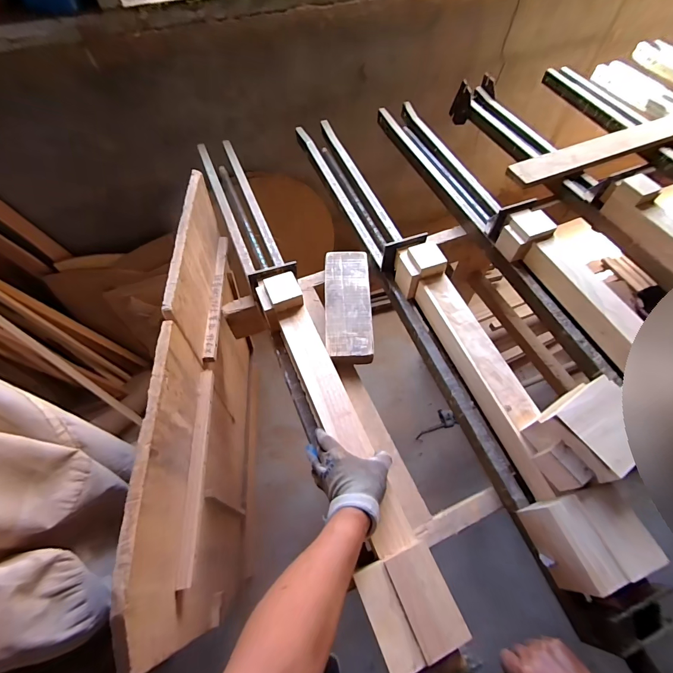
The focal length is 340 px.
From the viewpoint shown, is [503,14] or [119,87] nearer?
[119,87]

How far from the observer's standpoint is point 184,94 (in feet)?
3.481

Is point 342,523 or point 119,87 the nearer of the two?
point 342,523

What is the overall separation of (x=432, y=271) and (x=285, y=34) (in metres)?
0.904

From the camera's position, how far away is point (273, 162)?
1302 millimetres

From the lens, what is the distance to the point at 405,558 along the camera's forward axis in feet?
1.506

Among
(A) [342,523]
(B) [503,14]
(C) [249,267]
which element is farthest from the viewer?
(B) [503,14]

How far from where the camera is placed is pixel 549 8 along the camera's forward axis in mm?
1213

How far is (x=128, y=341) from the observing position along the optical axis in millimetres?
1398

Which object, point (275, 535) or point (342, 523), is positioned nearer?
point (342, 523)

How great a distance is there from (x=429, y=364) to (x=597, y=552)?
406mm

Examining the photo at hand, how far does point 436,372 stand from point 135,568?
0.596 meters

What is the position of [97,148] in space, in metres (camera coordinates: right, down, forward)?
(-0.777, -0.612, 1.152)

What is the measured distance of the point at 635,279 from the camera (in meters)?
1.183

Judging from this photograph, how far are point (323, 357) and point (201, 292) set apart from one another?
0.341 m

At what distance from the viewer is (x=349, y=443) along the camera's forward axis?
23.16 inches

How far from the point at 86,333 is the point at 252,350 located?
623 millimetres

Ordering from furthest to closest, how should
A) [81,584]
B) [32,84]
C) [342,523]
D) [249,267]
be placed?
[32,84], [249,267], [81,584], [342,523]

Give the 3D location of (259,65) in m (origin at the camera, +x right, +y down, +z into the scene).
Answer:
(-0.234, -0.832, 1.077)

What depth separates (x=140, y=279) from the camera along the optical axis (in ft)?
4.495

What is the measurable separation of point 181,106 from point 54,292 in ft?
2.601

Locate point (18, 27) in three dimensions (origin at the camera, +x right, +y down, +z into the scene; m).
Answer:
(-0.774, -0.752, 0.873)

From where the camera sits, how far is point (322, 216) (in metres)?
1.519
